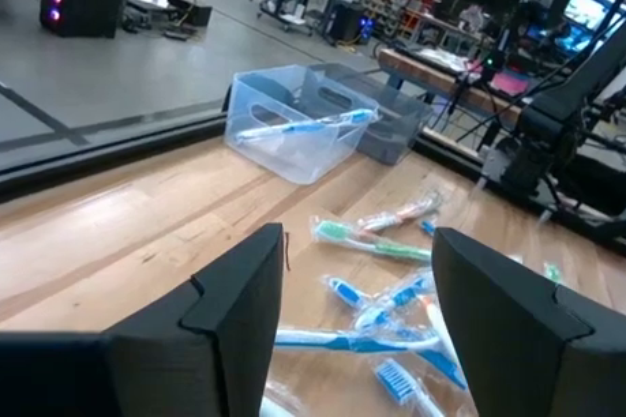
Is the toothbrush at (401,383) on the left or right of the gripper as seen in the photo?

right

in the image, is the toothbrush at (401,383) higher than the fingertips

no

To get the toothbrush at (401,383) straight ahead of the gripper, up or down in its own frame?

down

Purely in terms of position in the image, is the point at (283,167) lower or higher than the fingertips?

higher

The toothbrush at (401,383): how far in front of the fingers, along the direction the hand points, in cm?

12.9cm

